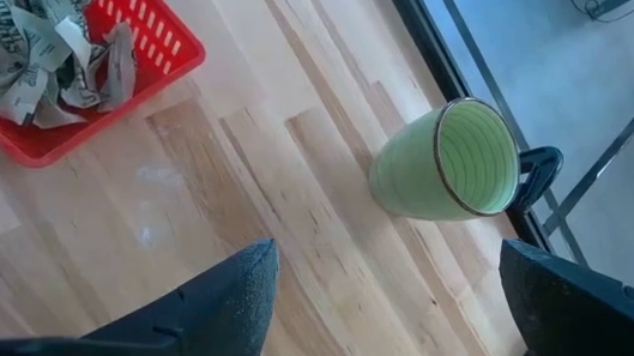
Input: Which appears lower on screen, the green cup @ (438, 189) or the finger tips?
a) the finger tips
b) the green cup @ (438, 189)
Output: a)
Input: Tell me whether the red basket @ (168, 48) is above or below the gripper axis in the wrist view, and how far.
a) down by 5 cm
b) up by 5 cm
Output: b)
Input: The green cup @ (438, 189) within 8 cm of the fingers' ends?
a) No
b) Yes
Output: a)
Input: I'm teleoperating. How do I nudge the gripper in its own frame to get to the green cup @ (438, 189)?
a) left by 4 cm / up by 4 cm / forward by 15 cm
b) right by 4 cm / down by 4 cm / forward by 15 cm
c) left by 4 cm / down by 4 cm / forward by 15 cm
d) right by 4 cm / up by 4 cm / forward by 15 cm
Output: b)
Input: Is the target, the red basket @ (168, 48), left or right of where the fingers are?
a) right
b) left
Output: b)
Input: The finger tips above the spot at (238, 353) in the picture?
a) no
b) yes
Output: b)
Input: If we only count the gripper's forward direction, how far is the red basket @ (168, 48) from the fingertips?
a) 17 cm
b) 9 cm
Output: a)
